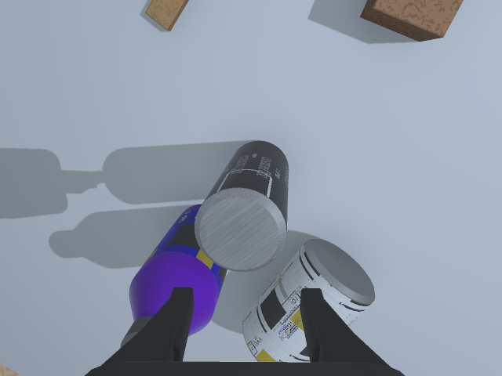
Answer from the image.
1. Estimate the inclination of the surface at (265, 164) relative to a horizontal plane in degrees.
90
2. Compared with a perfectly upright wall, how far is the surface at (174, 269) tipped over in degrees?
31
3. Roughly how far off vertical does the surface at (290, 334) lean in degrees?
73
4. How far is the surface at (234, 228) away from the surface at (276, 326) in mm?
143
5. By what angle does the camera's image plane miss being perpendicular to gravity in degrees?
21
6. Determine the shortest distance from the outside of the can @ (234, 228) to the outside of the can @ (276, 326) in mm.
46
